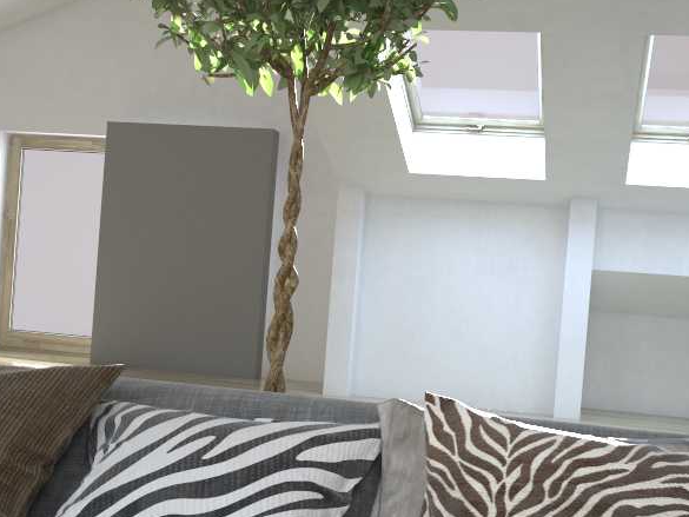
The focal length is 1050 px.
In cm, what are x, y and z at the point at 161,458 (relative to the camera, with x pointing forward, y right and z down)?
(167, -29, 32)

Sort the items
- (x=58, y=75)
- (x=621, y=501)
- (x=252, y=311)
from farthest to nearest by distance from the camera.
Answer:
(x=58, y=75)
(x=252, y=311)
(x=621, y=501)

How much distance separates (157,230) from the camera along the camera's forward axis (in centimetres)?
960

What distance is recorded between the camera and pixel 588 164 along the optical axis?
759cm

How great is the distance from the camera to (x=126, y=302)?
380 inches

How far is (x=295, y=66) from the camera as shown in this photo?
2264 mm

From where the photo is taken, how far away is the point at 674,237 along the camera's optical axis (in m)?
8.06

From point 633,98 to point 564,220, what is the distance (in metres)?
1.69

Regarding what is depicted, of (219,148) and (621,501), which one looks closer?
(621,501)

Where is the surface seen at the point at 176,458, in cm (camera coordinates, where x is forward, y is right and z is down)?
(167, -27, 32)

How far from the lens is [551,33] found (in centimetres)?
625

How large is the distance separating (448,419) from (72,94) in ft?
30.3

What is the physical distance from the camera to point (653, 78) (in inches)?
282

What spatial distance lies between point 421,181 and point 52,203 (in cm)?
412

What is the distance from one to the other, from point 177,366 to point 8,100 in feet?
10.5

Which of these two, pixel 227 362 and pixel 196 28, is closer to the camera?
pixel 196 28

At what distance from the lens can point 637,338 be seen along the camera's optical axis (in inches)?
350

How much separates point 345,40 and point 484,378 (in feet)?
19.8

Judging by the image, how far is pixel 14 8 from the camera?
395 inches

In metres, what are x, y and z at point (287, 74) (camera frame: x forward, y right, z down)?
(2.39, -0.13, -0.41)

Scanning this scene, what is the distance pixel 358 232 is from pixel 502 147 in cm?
134

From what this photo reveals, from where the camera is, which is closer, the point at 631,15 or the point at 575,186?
the point at 631,15

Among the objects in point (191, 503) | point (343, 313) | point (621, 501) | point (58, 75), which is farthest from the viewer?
point (58, 75)
